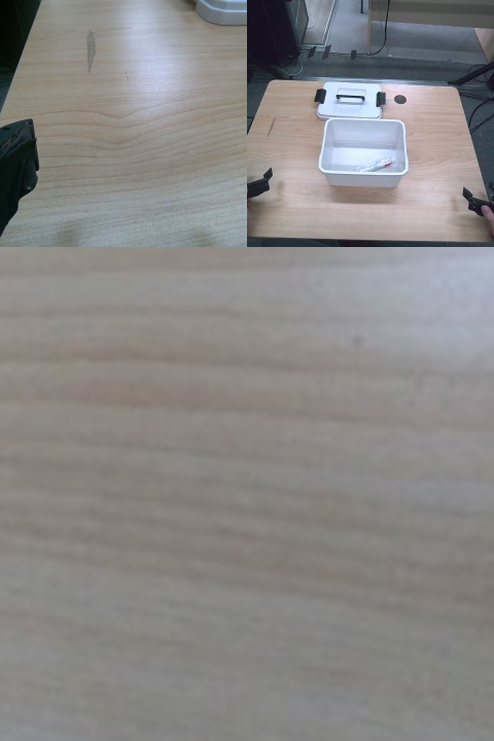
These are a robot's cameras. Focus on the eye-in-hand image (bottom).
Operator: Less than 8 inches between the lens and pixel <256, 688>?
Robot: Yes.
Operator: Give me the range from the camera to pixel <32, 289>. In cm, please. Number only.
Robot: 18.3
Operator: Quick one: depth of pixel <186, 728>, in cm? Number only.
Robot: 13.2
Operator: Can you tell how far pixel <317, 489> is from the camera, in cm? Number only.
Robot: 15.6
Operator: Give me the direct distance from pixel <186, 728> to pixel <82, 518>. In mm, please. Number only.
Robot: 36
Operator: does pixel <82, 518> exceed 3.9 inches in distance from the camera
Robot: Yes.
